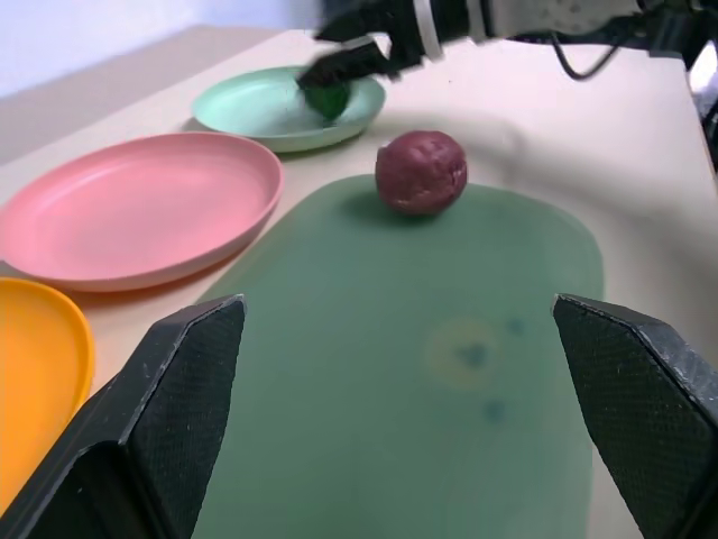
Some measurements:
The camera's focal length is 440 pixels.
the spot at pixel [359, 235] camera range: 30cm
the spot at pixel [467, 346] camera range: 22cm
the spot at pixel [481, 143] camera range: 39cm
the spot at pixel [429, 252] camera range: 28cm
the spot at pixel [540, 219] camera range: 30cm
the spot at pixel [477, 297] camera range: 25cm
